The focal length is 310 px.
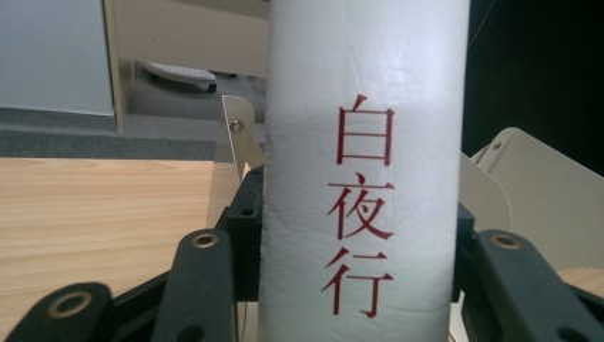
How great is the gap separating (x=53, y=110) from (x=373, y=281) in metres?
1.573

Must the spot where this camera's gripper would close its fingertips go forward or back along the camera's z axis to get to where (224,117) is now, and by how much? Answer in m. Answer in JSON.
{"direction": "forward", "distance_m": 0.092}

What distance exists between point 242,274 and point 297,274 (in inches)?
0.77

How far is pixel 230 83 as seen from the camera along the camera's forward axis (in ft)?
6.458

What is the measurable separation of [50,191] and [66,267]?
98 millimetres

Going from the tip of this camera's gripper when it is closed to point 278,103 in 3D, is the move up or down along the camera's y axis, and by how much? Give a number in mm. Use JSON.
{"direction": "up", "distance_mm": 22}

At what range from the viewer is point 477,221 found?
257mm

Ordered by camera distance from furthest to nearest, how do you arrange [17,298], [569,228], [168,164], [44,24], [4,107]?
1. [4,107]
2. [44,24]
3. [168,164]
4. [569,228]
5. [17,298]

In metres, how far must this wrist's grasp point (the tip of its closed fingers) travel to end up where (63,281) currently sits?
0.250

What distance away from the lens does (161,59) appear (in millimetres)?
1273

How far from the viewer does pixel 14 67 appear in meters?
1.099

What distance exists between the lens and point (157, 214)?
1.051 feet

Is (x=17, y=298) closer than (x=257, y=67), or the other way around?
(x=17, y=298)

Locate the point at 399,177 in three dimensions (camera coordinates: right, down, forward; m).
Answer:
(0.020, 0.001, 0.064)

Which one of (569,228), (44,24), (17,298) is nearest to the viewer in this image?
(17,298)

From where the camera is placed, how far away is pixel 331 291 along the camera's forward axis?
0.068m

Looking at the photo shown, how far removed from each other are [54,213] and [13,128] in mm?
1274

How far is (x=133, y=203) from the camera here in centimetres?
32.3

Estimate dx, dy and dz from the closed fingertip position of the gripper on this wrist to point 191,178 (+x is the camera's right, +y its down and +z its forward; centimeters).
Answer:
(-14.5, 0.2, 26.3)

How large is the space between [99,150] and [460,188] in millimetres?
1358

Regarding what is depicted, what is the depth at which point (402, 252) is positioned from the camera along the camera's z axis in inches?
2.60

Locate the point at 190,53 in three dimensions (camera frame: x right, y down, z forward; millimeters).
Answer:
(-470, -494, 1291)

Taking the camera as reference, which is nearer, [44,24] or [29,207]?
[29,207]

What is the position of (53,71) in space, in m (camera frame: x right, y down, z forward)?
(-0.932, -0.372, 1.148)

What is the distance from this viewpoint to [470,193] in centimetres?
25.7

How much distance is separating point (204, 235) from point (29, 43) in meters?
1.431

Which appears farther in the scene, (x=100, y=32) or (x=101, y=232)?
(x=100, y=32)
